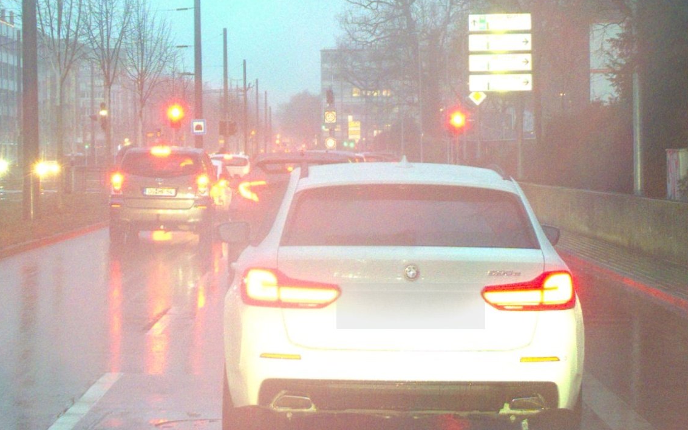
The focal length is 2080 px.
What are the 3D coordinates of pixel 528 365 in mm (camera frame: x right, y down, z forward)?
(868, 705, 9799)

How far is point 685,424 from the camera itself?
9.79 metres

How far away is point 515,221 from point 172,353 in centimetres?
173

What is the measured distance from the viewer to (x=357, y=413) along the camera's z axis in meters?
9.77

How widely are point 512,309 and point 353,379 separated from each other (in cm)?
82

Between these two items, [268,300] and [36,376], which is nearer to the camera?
[268,300]

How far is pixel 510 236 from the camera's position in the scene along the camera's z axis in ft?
32.2

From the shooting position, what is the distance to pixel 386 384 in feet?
32.0

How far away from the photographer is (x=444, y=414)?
982cm

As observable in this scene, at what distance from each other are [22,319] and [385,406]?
2.05 meters

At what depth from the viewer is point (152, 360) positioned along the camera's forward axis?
9.95 meters

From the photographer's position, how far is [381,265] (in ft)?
32.1

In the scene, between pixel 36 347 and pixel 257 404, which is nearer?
pixel 257 404

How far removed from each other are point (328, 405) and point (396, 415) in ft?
1.08

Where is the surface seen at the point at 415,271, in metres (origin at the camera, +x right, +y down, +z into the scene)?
(0.34, 0.26, 9.78)

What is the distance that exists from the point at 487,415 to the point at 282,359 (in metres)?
1.01

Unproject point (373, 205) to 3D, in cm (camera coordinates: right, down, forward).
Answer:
(14, -4, 985)

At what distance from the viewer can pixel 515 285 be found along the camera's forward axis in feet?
32.2

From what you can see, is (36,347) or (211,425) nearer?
(211,425)

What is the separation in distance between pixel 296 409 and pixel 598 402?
143 cm

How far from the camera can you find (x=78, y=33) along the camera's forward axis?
47200 mm
